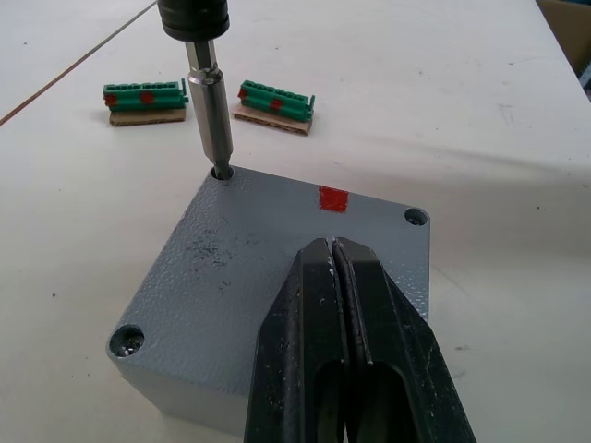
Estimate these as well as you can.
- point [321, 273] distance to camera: 8 cm
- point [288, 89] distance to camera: 26 cm
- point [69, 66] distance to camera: 26 cm
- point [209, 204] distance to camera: 11 cm
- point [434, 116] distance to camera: 26 cm
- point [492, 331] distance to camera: 15 cm
